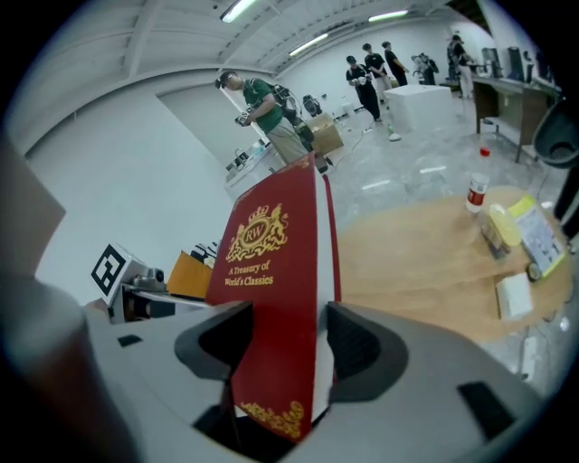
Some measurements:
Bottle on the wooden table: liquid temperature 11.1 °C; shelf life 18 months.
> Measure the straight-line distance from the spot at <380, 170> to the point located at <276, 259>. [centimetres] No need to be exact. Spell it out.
One hundred seventy-two centimetres.
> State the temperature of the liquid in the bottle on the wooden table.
The liquid in the bottle is at 11.1 °C.
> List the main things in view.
A gripper holding a red book-like object, a round wooden table with a bottle and other small items, several people, a white box with a square marker, and desks are in view.
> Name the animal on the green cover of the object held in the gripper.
The cover is red, with gold lions.
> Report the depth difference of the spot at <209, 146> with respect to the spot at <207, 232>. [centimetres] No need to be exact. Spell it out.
Twenty-three centimetres.
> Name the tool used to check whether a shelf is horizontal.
A spirit level
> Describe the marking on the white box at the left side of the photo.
A black-and-white square marker
